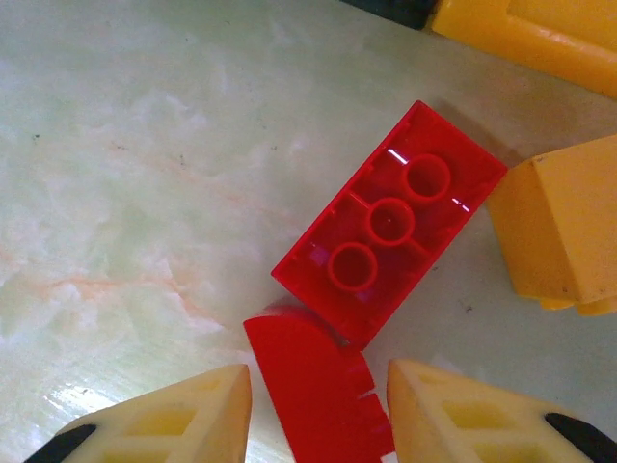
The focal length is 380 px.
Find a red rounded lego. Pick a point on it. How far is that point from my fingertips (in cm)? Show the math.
Where the fingertips would meet: at (318, 379), depth ~ 9.3 cm
Red rounded lego: at (313, 386), depth ~ 9.0 cm
Ahead = object depth - fingertip depth = 9.0 - 9.3 = -0.3 cm
Right of the fingertips ~ -0.1 cm
Down from the fingertips ~ 0.1 cm
Straight-line distance = sqrt(ahead**2 + right**2 + down**2) = sqrt((-0.3)**2 + (-0.1)**2 + 0.1**2) = 0.3 cm
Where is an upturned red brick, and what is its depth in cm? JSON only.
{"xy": [390, 222], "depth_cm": 10.6}
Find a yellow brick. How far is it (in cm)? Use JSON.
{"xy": [564, 227], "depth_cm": 9.2}
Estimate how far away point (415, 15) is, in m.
0.101
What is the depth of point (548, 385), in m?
0.118
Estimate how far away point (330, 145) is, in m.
0.127
